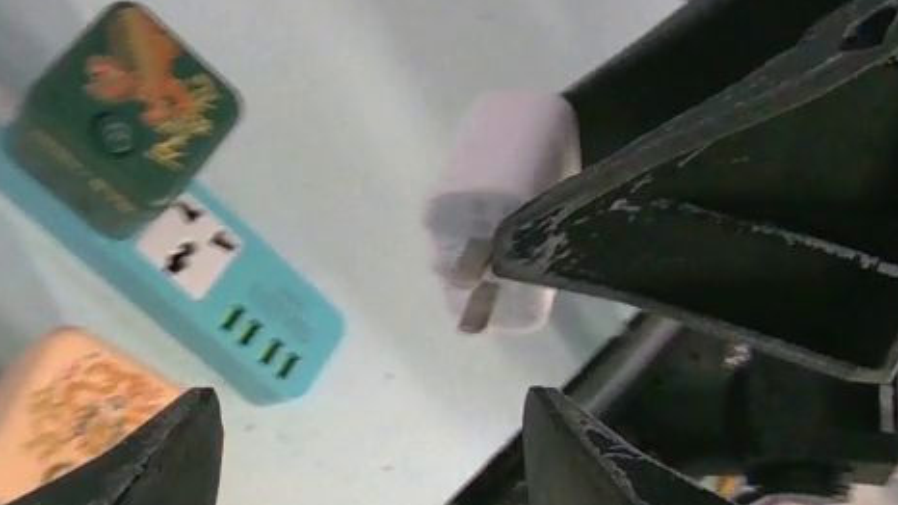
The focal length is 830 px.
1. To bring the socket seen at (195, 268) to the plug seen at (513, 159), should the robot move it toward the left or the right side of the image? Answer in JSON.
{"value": "right"}
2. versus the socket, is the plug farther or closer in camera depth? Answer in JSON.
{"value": "closer"}
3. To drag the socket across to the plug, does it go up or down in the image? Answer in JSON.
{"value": "up"}
